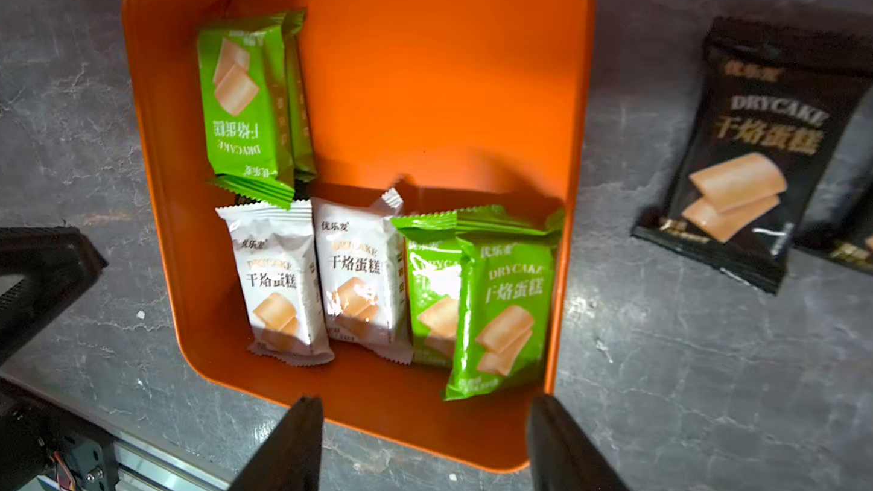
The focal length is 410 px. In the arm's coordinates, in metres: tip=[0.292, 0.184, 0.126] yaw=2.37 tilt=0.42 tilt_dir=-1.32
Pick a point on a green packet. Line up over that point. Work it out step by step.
Green packet: at (505, 250)
Spot straight below the gripper: (491, 277)
Error right in the image: about 0.005 m
Error up in the image: about 0.009 m
Image right, in the arm's axes = (cos(yaw), sin(yaw)) = (cos(2.37), sin(2.37)) = (-0.717, 0.697)
Image up, in the arm's axes = (-sin(yaw), cos(yaw)) = (-0.697, -0.717)
Move = error right * image right + error up * image up = 0.005 * (-0.717, 0.697) + 0.009 * (-0.697, -0.717) = (-0.010, -0.003) m
Target = tip + move = (0.292, 0.184) + (-0.010, -0.003) = (0.282, 0.181) m
Length of the move = sqrt((-0.010)^2 + (-0.003)^2) = 0.010 m
Lined up to begin with (within 0.02 m)? 0.010 < 0.02, so yes
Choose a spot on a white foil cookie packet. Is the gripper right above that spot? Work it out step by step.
White foil cookie packet: at (272, 233)
Spot straight below the gripper: (491, 277)
Error right in the image: about -0.116 m
Error up in the image: about 0.000 m
Image right, in the arm's axes = (cos(yaw), sin(yaw)) = (cos(2.37), sin(2.37)) = (-0.717, 0.697)
Image up, in the arm's axes = (-sin(yaw), cos(yaw)) = (-0.697, -0.717)
Move = error right * image right + error up * image up = -0.116 * (-0.717, 0.697) + 0.000 * (-0.697, -0.717) = (0.083, -0.081) m
Target = tip + move = (0.292, 0.184) + (0.083, -0.081) = (0.375, 0.103) m
Length of the move = sqrt(0.083^2 + (-0.081)^2) = 0.116 m
Lined up (within 0.02 m)? 0.116 >= 0.02, so no
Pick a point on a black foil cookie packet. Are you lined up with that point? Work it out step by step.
Black foil cookie packet: at (787, 79)
Spot straight below the gripper: (491, 277)
Error right in the image: about 0.093 m
Error up in the image: about 0.074 m
Image right, in the arm's axes = (cos(yaw), sin(yaw)) = (cos(2.37), sin(2.37)) = (-0.717, 0.697)
Image up, in the arm's axes = (-sin(yaw), cos(yaw)) = (-0.697, -0.717)
Move = error right * image right + error up * image up = 0.093 * (-0.717, 0.697) + 0.074 * (-0.697, -0.717) = (-0.118, 0.012) m
Target = tip + move = (0.292, 0.184) + (-0.118, 0.012) = (0.174, 0.196) m
Length of the move = sqrt((-0.118)^2 + 0.012^2) = 0.119 m
Lined up (within 0.02 m)? 0.119 >= 0.02, so no
